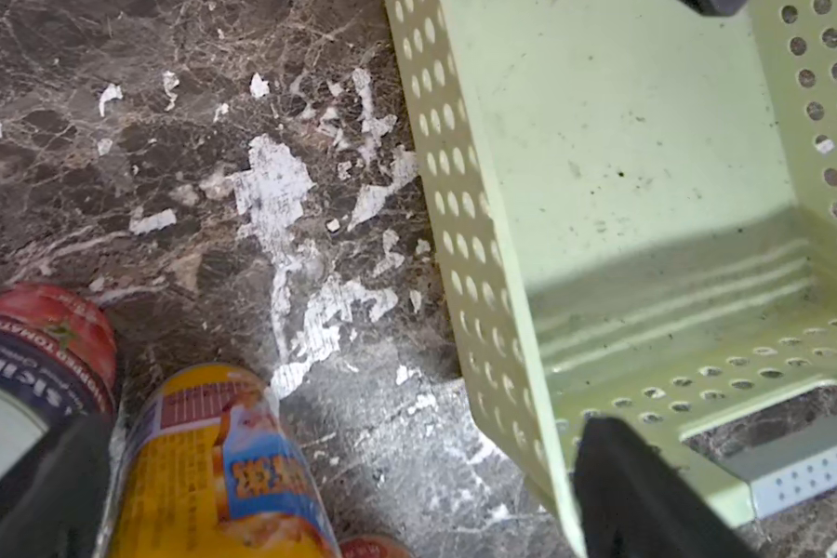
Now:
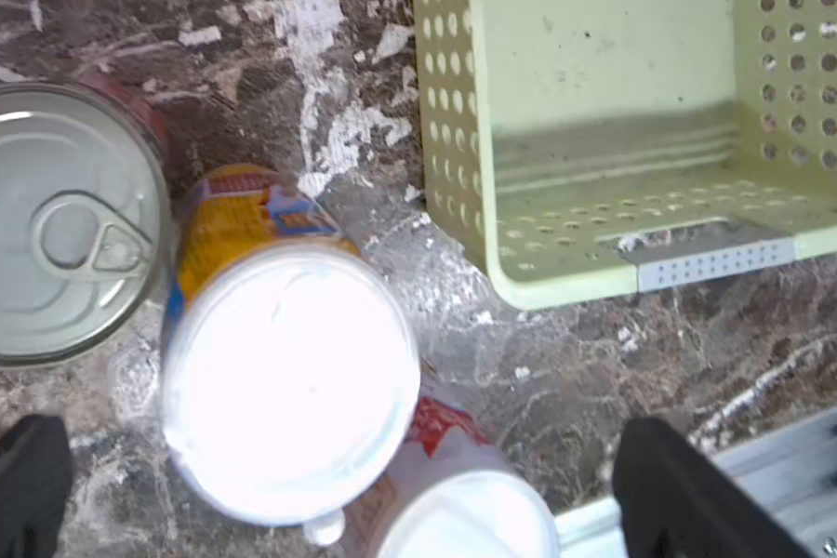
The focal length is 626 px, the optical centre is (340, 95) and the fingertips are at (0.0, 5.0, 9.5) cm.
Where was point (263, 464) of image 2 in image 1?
out of view
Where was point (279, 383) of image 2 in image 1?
out of view
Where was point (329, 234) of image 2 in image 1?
[288, 514]
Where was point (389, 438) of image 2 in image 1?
out of view
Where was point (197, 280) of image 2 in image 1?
out of view
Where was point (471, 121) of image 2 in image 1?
[507, 321]
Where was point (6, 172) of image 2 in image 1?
out of view
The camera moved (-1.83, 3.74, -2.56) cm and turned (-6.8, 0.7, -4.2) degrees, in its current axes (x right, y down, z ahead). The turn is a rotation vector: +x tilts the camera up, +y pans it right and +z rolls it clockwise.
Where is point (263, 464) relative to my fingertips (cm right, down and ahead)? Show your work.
In image 1: out of view, so can't triangulate
Depth: about 15.3 cm
Right of the camera: about -1.9 cm
Down from the camera: about 8.5 cm
From the fingertips = (right, down, depth) - fingertips = (-1.9, 8.5, 15.3) - (0.0, 5.0, 9.5) = (-1.9, 3.5, 5.8) cm
Would the fingertips close on that exact spot? no
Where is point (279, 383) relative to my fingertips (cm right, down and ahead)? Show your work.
In image 1: out of view, so can't triangulate
Depth: about 15.5 cm
Right of the camera: about -1.5 cm
Down from the camera: about 6.7 cm
From the fingertips = (right, down, depth) - fingertips = (-1.5, 6.7, 15.5) - (0.0, 5.0, 9.5) = (-1.5, 1.7, 6.0) cm
Would the fingertips close on that exact spot? no
